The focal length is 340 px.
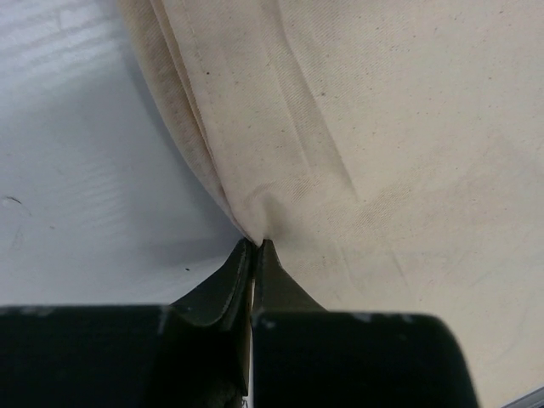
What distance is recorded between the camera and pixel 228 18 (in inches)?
4.10

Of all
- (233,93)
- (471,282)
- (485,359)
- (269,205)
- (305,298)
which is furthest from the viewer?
(485,359)

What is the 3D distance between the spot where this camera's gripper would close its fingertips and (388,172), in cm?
6.7

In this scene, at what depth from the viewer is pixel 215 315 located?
0.068 meters

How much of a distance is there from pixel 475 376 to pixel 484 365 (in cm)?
1.3

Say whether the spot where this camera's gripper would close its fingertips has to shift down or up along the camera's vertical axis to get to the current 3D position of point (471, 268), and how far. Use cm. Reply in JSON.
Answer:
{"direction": "down", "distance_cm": 1.9}

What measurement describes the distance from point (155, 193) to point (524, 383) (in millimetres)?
359

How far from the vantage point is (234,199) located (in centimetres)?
13.5

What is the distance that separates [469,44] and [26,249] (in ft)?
0.617

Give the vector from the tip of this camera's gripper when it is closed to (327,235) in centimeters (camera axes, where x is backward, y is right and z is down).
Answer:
(-0.7, 3.2, -0.4)

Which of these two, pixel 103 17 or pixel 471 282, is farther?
pixel 471 282

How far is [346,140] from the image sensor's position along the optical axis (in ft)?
0.449

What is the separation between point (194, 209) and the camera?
135mm

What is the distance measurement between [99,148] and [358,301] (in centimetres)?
15.0

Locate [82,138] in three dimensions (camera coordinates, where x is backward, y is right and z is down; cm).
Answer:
(-11.0, -6.2, -2.3)

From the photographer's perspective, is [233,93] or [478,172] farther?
[478,172]

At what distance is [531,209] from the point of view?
19.0 cm

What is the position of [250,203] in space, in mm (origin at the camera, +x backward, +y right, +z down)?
(-138, -8, -2)

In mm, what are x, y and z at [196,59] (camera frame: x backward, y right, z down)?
(-107, -24, -48)

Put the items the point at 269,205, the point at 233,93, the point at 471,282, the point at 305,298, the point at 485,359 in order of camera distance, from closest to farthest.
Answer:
1. the point at 305,298
2. the point at 233,93
3. the point at 269,205
4. the point at 471,282
5. the point at 485,359

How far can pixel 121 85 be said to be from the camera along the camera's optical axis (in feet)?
0.346

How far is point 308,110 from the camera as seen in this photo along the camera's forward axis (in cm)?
12.6

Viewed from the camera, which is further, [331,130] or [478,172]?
[478,172]

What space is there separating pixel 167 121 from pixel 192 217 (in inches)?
1.58

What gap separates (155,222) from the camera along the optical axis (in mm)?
133

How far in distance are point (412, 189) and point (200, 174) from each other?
0.329 ft

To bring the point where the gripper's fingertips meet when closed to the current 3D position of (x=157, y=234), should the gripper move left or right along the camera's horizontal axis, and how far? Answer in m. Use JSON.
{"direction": "left", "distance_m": 0.041}
